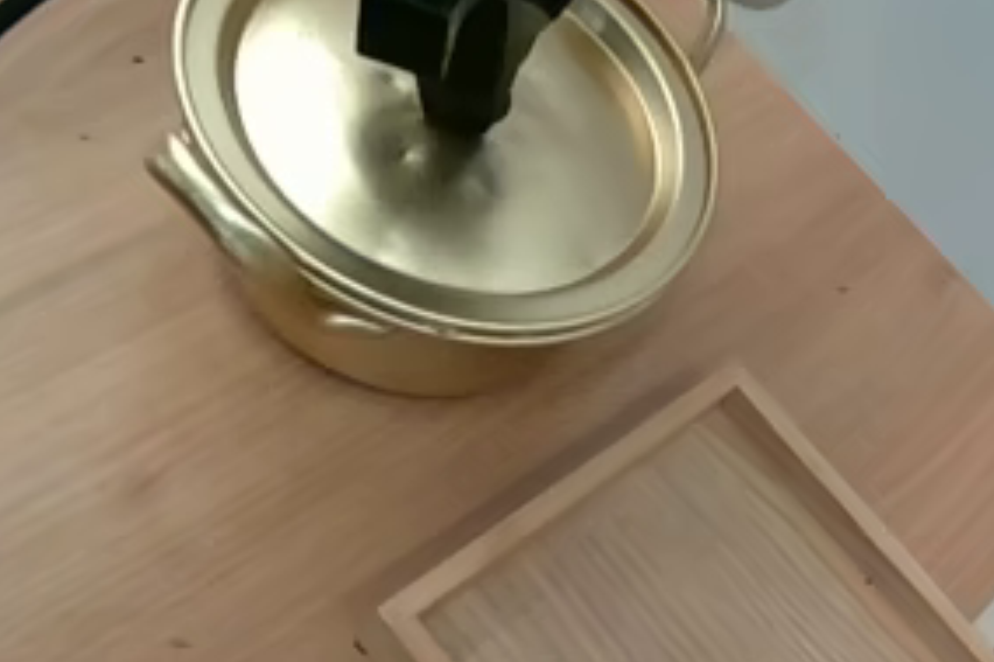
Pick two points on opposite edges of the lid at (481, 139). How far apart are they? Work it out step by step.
Actual size ~ 16.4 cm
Endpoints: (178, 52), (709, 206)
Size in the image = sqrt((709 - 178)**2 + (206 - 52)**2) = 553 px
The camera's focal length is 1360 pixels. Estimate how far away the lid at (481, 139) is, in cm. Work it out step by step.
Distance from the camera = focal length * actual size / size in the image = 1360 * 16.4 / 553 = 40.3 cm
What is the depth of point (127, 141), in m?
0.446
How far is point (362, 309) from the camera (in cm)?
37.0
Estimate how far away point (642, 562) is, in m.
0.432
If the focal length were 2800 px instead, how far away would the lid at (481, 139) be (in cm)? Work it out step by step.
Distance from the camera = focal length * actual size / size in the image = 2800 * 16.4 / 553 = 83.0 cm
